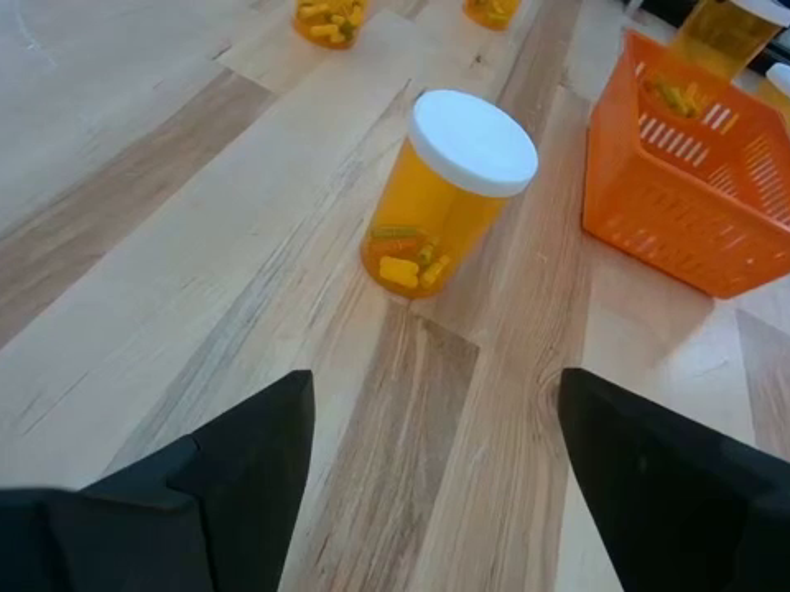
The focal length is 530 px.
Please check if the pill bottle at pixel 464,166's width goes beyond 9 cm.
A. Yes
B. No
B
